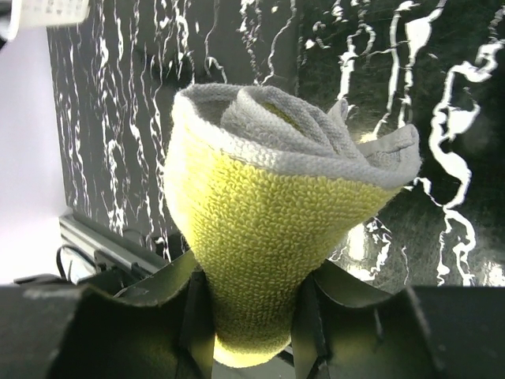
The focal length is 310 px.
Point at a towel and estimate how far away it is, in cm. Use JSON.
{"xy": [269, 178], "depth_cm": 7.0}
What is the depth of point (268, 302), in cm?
9.6
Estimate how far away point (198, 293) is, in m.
0.08
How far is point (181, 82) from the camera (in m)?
0.36
